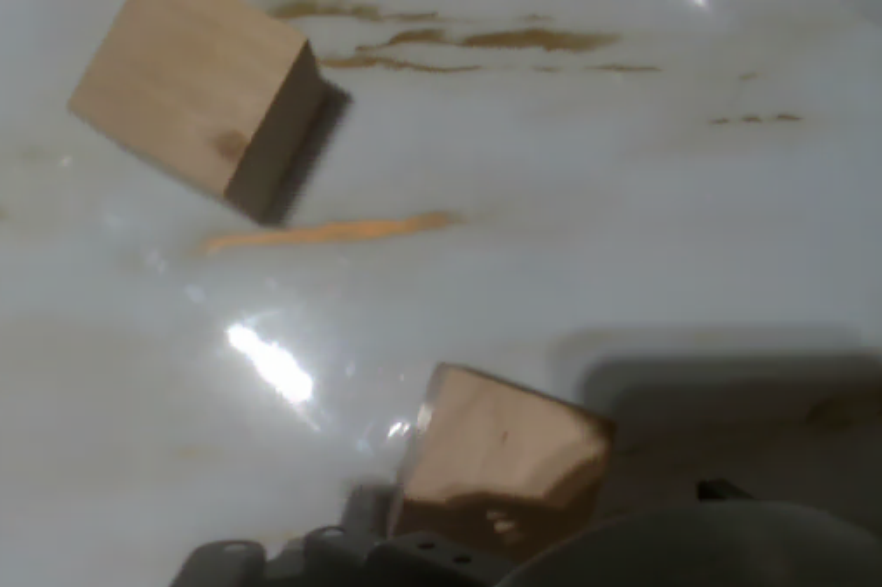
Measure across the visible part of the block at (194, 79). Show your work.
Actual size ≈ 6.4 cm
Opposite edges: (108, 33), (303, 139)
Size in the image = √((303 - 108)² + (139 - 33)²) = 222 px
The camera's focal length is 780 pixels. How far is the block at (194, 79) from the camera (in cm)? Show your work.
Distance = focal length × actual size / size in the image = 780 × 6.4 / 222 = 22.5 cm
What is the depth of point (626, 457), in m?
0.25
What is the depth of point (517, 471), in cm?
20.7
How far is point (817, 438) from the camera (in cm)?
25.1
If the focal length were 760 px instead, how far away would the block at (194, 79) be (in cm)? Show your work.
Distance = focal length × actual size / size in the image = 760 × 6.4 / 222 = 21.9 cm
